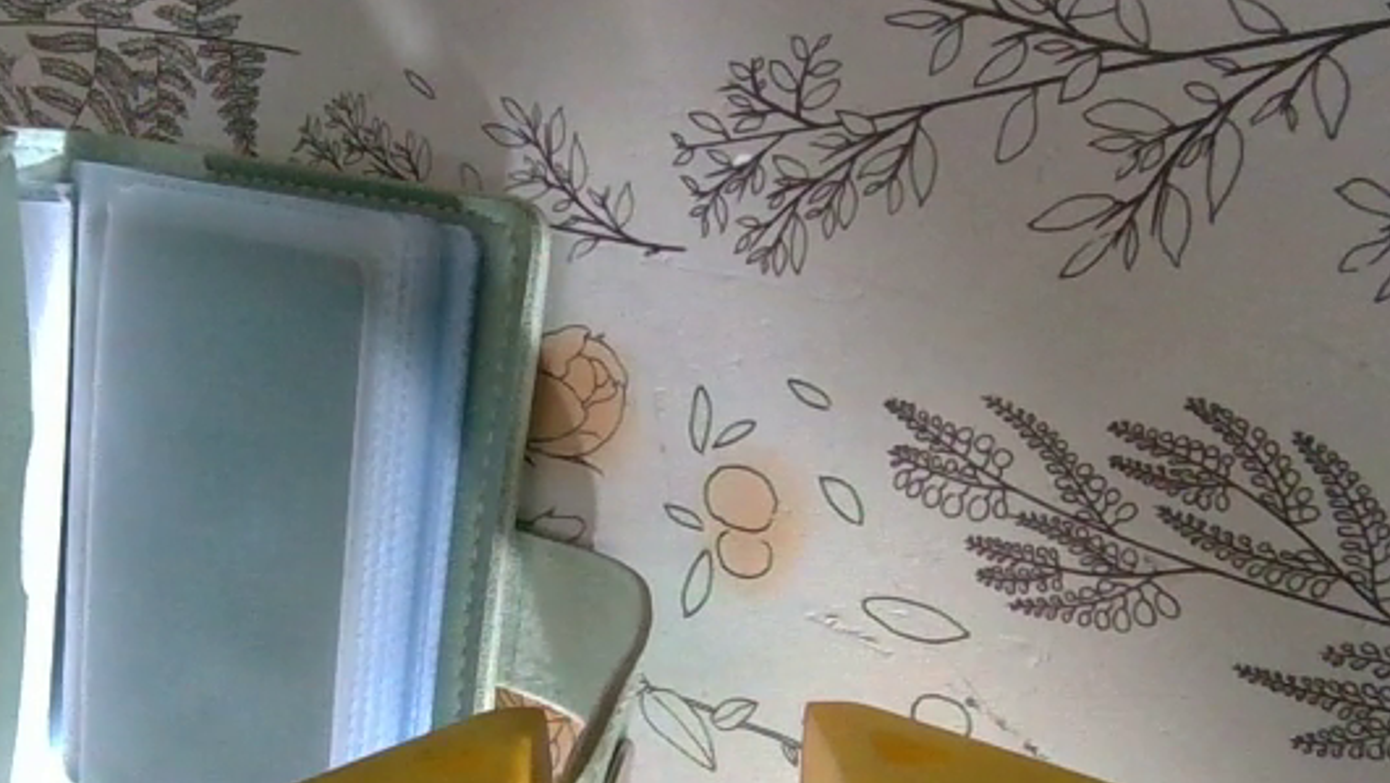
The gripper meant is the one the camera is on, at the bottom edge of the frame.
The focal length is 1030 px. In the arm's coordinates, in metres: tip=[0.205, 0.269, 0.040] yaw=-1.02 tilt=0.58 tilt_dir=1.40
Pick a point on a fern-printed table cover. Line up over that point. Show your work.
Fern-printed table cover: at (998, 119)
Going straight down, the gripper lands at: (779, 662)
Error right in the picture ≈ 0.024 m
Error up in the picture ≈ 0.059 m
Picture right, in the arm's axes = (cos(yaw), sin(yaw)) = (cos(-1.02), sin(-1.02)) = (0.523, -0.852)
Picture up, in the arm's axes = (-sin(yaw), cos(yaw)) = (0.852, 0.523)
Move = error right × picture right + error up × picture up = 0.024 × (0.523, -0.852) + 0.059 × (0.852, 0.523) = (0.063, 0.010) m
New position = tip + move = (0.205, 0.269) + (0.063, 0.010) = (0.268, 0.279) m
Length of the move = √(0.063² + 0.010²) = 0.064 m
Already lined up (within 0.02 m)? 0.064 ≥ 0.02, so no
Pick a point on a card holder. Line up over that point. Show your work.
Card holder: at (213, 559)
Going straight down, the gripper lands at: (779, 662)
Error right in the picture ≈ -0.071 m
Error up in the picture ≈ 0.008 m
Picture right, in the arm's axes = (cos(yaw), sin(yaw)) = (cos(-1.02), sin(-1.02)) = (0.523, -0.852)
Picture up, in the arm's axes = (-sin(yaw), cos(yaw)) = (0.852, 0.523)
Move = error right × picture right + error up × picture up = -0.071 × (0.523, -0.852) + 0.008 × (0.852, 0.523) = (-0.030, 0.065) m
New position = tip + move = (0.205, 0.269) + (-0.030, 0.065) = (0.175, 0.334) m
Length of the move = √((-0.030)² + 0.065²) = 0.072 m
Already lined up (within 0.02 m)? 0.072 ≥ 0.02, so no
